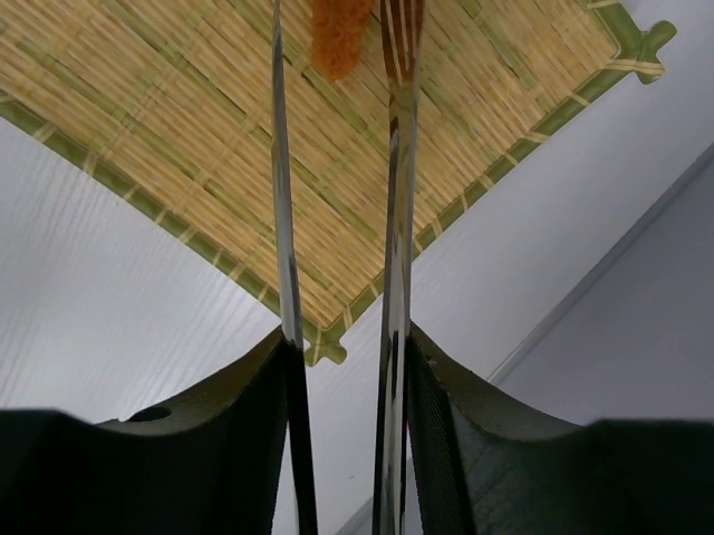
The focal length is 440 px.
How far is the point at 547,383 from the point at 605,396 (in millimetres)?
39

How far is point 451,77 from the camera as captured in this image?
19.8cm

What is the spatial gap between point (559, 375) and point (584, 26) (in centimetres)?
20.3

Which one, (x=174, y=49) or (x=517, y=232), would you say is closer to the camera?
(x=174, y=49)

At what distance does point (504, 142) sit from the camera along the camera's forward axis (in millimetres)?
211

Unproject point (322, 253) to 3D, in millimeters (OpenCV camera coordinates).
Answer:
(-17, -9, 225)

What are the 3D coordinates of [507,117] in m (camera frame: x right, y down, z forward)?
(0.071, -0.073, 0.206)

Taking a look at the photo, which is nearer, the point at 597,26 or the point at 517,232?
the point at 597,26

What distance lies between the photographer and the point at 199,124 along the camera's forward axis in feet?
0.63

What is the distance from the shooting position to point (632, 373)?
24.9cm

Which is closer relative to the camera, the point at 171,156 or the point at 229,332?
the point at 171,156

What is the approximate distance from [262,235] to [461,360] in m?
0.15

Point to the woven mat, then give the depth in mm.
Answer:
[169, 134], 192 mm

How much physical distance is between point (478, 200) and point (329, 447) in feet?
0.63

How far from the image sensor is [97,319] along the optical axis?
0.23 meters

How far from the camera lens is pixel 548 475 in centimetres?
3.8

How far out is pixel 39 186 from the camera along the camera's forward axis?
0.20 meters

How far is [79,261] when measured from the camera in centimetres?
21.8
